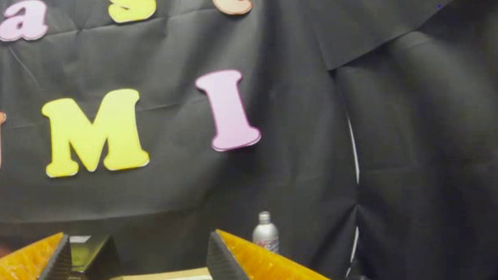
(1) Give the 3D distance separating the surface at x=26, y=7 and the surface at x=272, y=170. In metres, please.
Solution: 1.208 metres
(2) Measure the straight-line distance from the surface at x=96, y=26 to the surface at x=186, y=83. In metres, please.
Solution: 0.430 metres
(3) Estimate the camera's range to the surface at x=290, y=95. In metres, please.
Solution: 0.954 metres
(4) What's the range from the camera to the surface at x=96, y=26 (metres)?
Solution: 0.819 metres
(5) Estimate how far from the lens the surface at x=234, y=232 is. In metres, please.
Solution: 0.848 metres
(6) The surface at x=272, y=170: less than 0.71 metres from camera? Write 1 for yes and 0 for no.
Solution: 0
